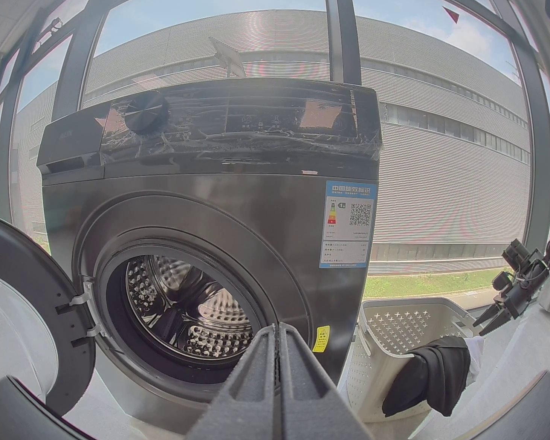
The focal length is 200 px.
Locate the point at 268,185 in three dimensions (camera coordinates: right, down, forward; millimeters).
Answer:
(-7, -40, 227)

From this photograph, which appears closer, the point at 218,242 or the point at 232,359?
the point at 218,242

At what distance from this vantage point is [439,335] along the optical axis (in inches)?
20.55

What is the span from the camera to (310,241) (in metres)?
0.24

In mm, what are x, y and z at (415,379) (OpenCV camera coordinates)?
(331, 372, 314)

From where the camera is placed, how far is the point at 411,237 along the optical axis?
0.98 metres

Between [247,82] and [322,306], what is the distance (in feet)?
1.02

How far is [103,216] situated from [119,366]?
35.4 cm

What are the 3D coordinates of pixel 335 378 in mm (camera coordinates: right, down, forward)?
(112, 293, 291)

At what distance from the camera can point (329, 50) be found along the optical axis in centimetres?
71.9

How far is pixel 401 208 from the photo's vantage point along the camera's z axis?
93.5 centimetres

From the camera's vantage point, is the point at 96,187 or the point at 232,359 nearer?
the point at 96,187

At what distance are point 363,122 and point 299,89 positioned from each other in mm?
86

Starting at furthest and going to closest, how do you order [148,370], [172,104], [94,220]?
[148,370] → [94,220] → [172,104]

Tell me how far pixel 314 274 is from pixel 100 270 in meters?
0.35

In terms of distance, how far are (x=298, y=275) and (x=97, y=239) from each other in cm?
32.1

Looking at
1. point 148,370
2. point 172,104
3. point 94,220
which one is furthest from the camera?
point 148,370

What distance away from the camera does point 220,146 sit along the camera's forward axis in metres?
0.21

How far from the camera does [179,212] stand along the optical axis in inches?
9.27

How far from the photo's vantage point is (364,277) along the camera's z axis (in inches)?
9.84

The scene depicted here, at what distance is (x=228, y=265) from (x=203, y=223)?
0.06m

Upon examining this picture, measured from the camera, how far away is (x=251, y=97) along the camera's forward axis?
0.21 m
